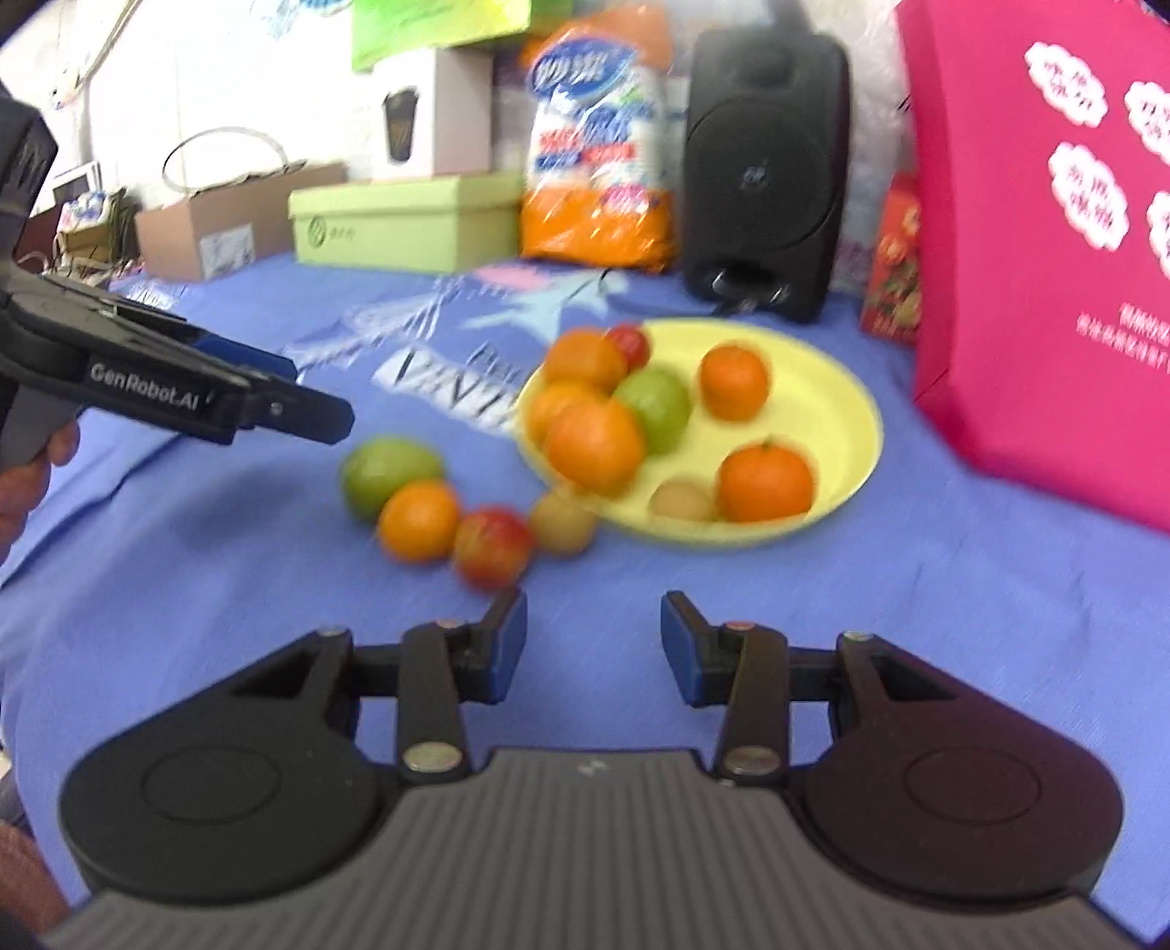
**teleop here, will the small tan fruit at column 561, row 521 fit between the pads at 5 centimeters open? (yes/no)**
Yes.

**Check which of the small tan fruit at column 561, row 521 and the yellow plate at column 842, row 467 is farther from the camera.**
The yellow plate.

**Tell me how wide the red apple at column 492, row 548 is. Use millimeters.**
Approx. 28 millimeters.

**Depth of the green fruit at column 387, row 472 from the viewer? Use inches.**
Approx. 8.3 inches.

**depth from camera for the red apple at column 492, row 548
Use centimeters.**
Approx. 18.5 centimeters.

